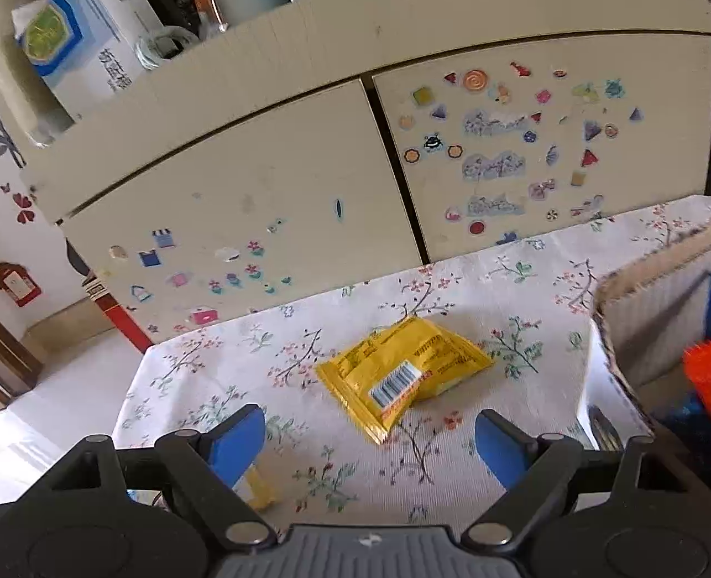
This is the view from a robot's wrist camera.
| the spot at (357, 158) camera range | 25.1 cm |
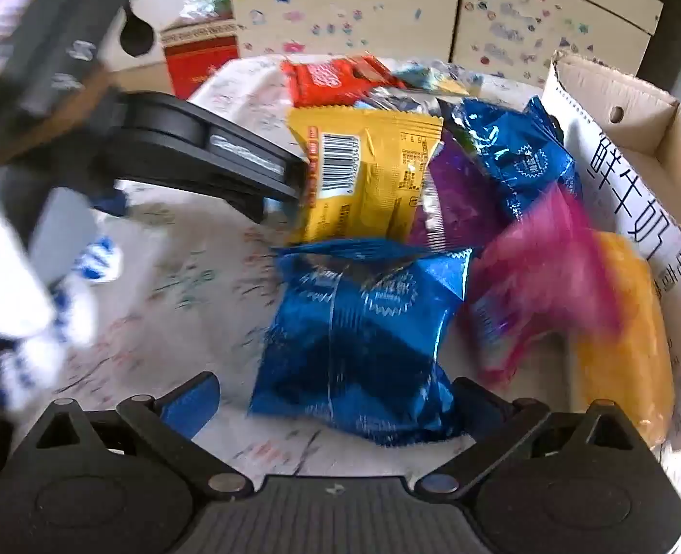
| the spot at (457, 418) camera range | 11.8 cm |
